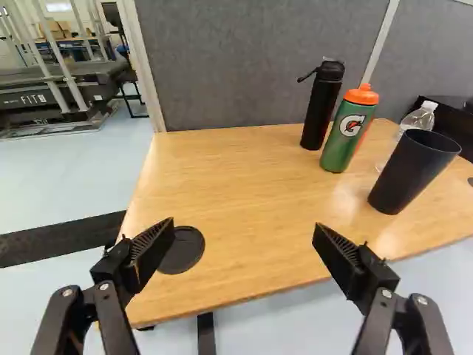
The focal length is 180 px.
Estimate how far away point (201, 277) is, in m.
0.280
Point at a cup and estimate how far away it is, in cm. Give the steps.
Pixel: (411, 174)
Edge pixels: (392, 153), (426, 186)
Span in pixels = √((426 - 392)² + (186 - 153)²) = 47 px
True span ≈ 8.7 cm
Distance = focal length × true span / span in pixels = 180 × 8.7 / 47 = 33.3 cm
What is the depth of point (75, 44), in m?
4.010
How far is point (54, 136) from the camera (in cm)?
215.9
